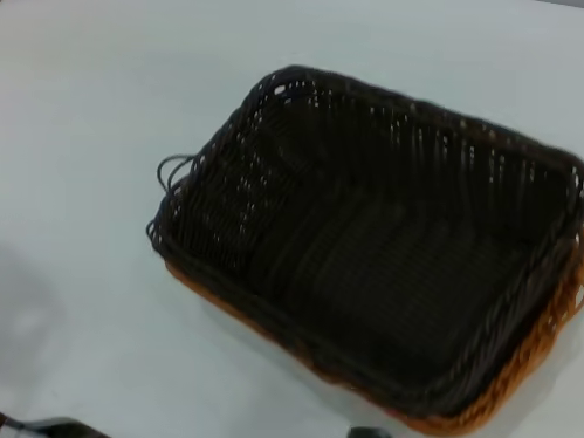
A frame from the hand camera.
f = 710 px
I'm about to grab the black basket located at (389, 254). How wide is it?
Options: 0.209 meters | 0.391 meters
0.209 meters
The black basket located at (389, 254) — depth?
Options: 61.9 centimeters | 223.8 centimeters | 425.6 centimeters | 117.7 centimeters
61.9 centimeters
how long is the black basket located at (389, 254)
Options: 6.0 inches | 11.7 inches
11.7 inches
